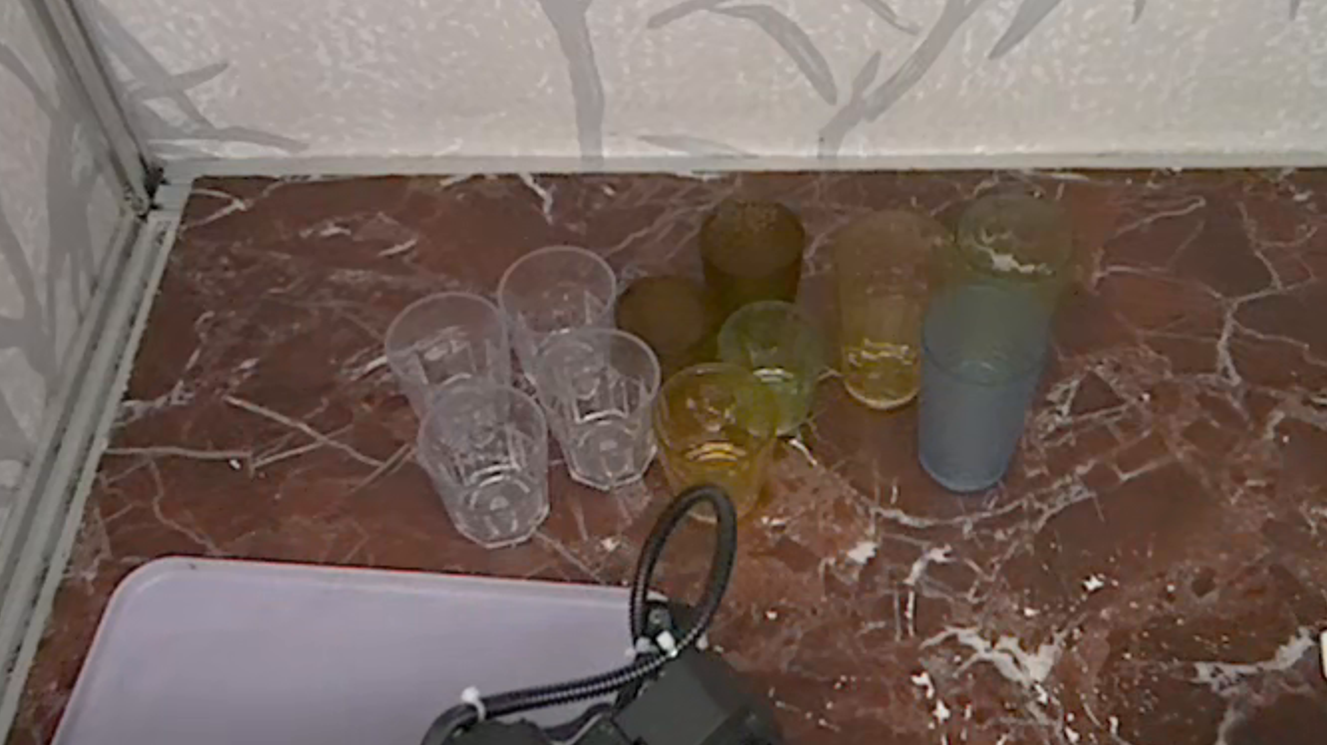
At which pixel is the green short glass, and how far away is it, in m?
(774, 349), 1.063 m
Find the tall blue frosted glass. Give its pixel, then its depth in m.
(981, 375), 1.000 m
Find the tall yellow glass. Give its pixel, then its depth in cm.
(881, 295), 101.4 cm
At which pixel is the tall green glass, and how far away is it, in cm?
(1021, 228), 122.6 cm
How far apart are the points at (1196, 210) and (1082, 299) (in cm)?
15.0
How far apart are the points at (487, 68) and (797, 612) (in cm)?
52.3
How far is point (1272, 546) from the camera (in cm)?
101.3
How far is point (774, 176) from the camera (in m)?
1.24
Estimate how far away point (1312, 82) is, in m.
1.24
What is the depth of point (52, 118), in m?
1.16
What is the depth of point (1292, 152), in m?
1.29
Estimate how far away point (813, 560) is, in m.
1.00
